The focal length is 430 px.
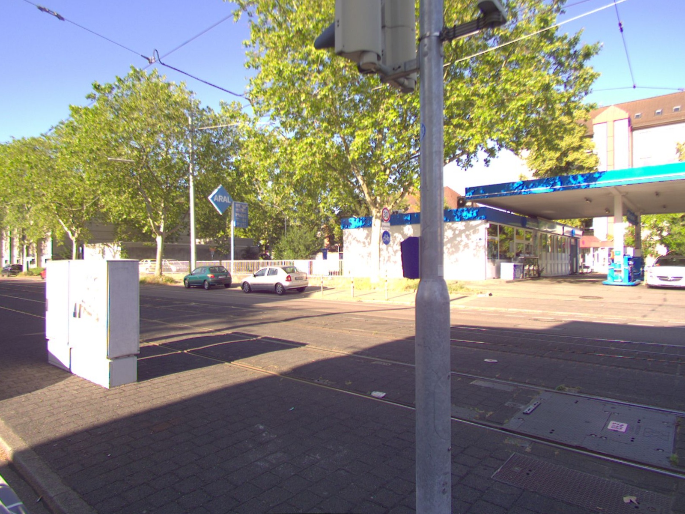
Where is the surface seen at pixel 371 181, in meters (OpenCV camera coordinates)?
(1.68, -4.24, 24.94)

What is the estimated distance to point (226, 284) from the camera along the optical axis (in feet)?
84.3

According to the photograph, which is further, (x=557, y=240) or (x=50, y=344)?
(x=557, y=240)

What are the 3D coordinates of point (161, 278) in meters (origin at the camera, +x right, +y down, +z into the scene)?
(-13.59, 1.55, 31.25)

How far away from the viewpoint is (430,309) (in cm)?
1460

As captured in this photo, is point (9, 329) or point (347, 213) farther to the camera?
point (347, 213)

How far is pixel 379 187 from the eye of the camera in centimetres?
2105

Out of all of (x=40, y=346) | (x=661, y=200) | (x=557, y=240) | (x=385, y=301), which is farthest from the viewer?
(x=557, y=240)

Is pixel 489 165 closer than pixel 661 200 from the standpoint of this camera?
Yes

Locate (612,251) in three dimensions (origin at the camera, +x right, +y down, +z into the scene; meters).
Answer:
(30.99, -0.61, 51.21)

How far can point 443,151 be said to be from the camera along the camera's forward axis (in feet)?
6.30

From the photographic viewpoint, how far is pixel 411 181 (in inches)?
800

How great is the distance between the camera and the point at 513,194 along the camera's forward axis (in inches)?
872

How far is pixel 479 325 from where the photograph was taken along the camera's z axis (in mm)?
9423

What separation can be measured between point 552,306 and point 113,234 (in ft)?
212

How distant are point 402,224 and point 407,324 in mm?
17162

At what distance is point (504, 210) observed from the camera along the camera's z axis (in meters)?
28.3

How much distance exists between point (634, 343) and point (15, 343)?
10482 millimetres

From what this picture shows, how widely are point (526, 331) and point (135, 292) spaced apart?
277 inches

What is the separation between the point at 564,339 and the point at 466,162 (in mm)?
15285

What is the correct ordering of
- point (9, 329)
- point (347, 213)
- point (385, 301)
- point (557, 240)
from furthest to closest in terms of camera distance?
point (347, 213) → point (557, 240) → point (385, 301) → point (9, 329)

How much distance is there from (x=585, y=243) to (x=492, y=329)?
160 feet

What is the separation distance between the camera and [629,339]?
303 inches
